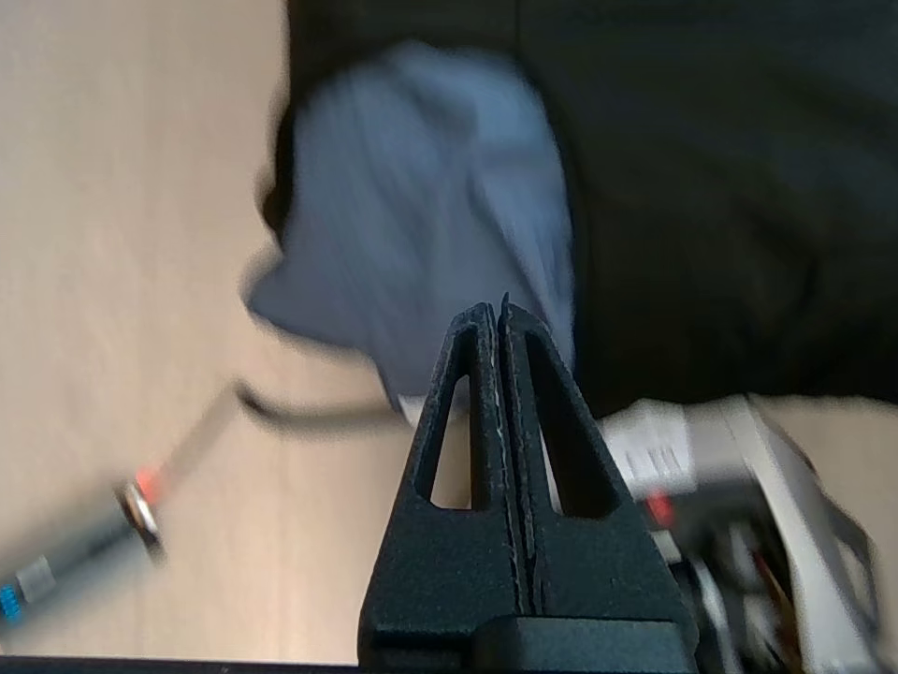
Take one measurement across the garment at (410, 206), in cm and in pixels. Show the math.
Real span ≈ 25.5 cm
Edges: (410, 43), (410, 397)
Span in pixels = 397 - 43 = 354 px
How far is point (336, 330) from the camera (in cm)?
46.0
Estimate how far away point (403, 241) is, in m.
0.375
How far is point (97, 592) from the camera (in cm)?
83.6
